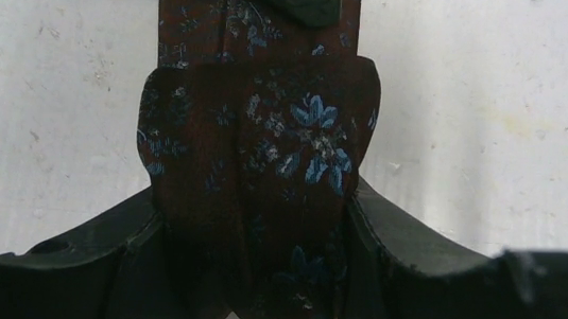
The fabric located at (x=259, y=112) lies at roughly 104 millimeters from the camera.
